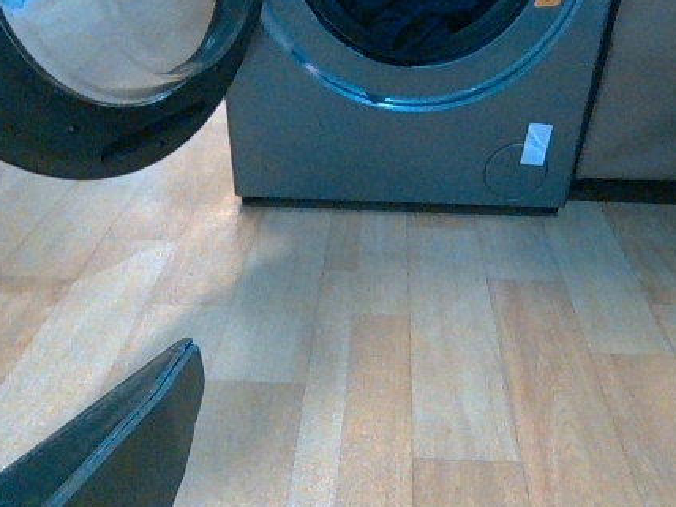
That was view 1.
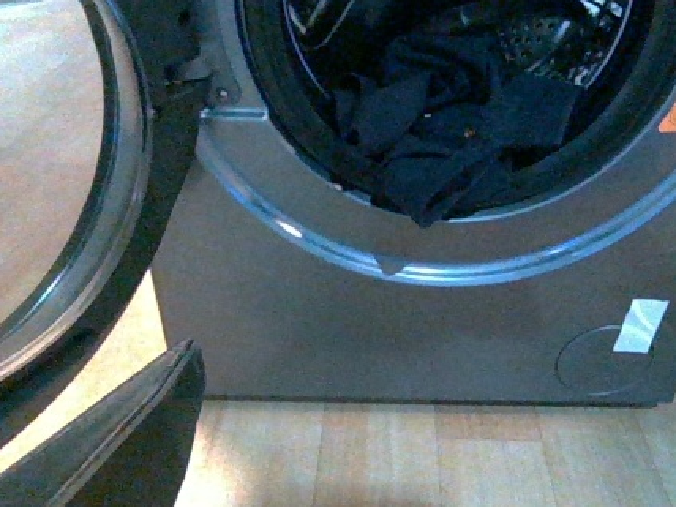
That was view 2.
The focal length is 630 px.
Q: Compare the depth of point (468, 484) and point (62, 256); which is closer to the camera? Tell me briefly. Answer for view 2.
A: Should be point (62, 256).
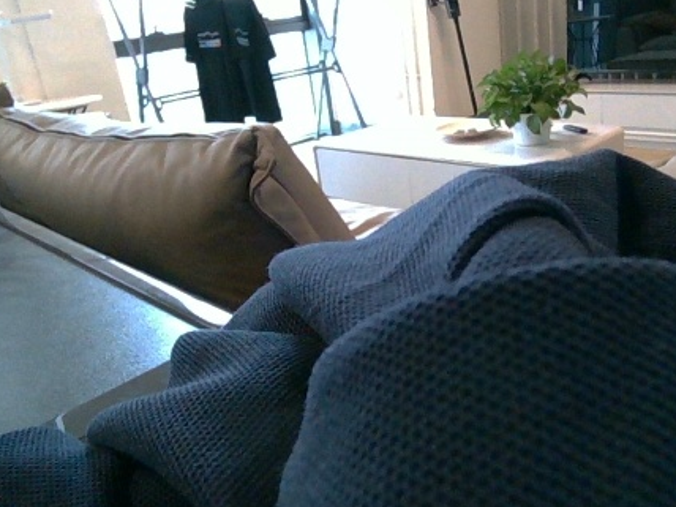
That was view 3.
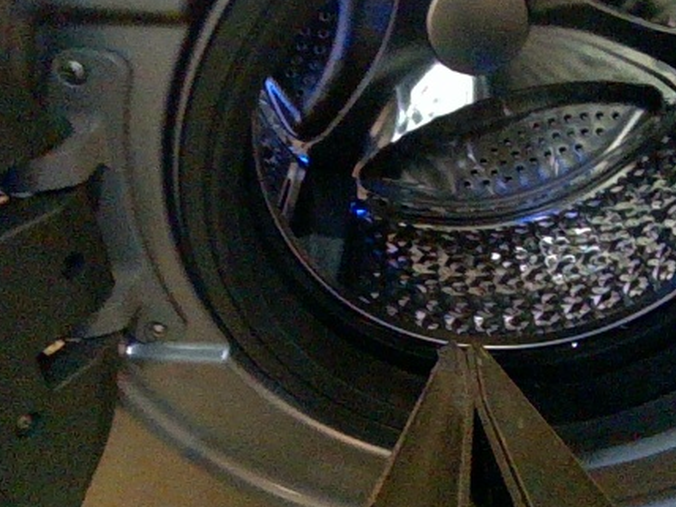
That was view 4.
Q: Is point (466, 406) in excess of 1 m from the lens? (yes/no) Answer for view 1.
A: no
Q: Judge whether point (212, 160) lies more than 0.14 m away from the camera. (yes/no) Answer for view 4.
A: yes
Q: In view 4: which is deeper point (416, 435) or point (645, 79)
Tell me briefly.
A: Point (645, 79).
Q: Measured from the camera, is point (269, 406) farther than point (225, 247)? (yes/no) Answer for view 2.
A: yes
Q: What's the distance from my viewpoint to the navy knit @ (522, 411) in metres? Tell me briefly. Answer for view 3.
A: 0.056 m, roughly.
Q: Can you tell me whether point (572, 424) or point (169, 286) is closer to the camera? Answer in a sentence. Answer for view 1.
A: I'd say point (572, 424).
